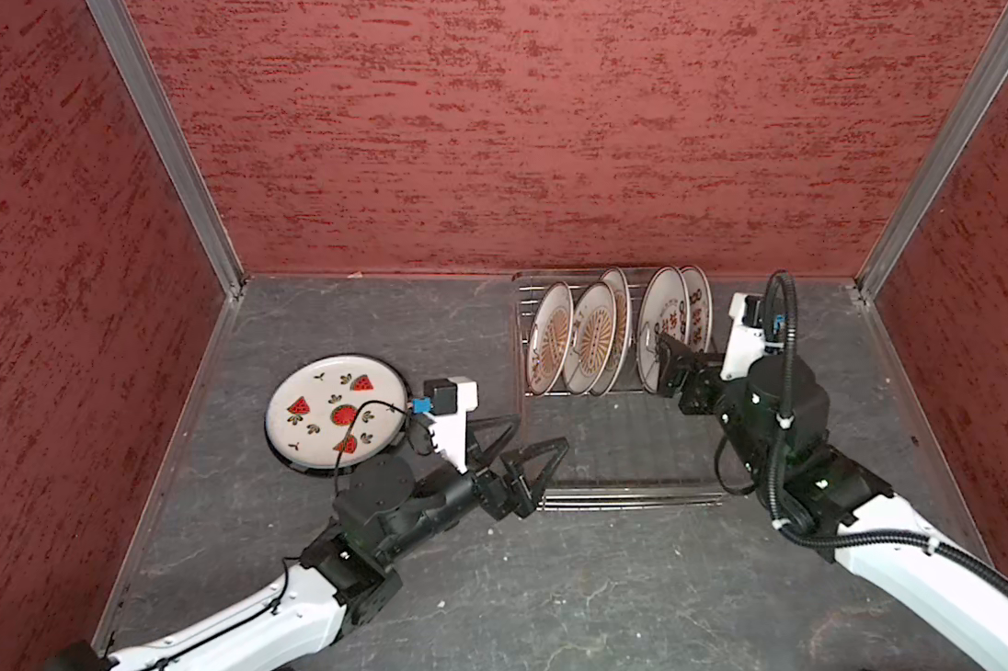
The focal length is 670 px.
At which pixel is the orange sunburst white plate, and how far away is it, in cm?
(548, 344), 109.0 cm
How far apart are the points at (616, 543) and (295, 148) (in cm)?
78.5
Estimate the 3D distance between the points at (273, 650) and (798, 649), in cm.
63.9
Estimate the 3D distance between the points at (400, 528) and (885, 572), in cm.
41.1
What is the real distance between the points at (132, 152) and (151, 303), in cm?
22.4
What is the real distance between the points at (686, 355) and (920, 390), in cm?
68.4
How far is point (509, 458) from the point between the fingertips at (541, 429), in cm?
10.1
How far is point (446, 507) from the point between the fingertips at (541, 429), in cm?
13.9
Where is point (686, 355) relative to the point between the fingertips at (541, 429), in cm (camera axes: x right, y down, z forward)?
15.2, -8.3, -3.5
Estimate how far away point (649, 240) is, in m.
1.216
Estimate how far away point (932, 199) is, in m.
1.115
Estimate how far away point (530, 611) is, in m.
0.859
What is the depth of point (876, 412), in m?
1.072
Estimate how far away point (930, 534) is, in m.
0.525
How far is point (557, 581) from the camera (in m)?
0.886
